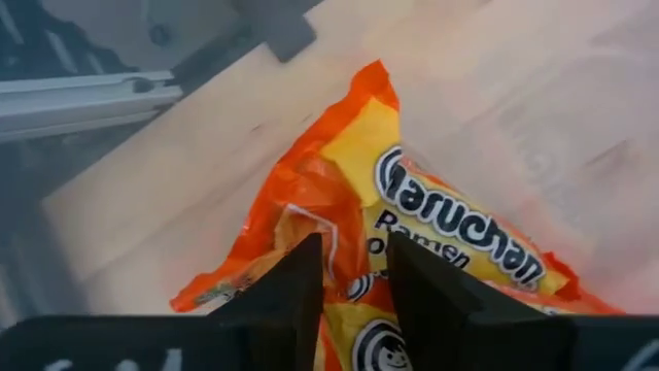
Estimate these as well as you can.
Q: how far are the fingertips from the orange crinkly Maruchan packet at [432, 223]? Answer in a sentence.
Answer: The distance separating the orange crinkly Maruchan packet at [432, 223] from the fingertips is 24 mm.
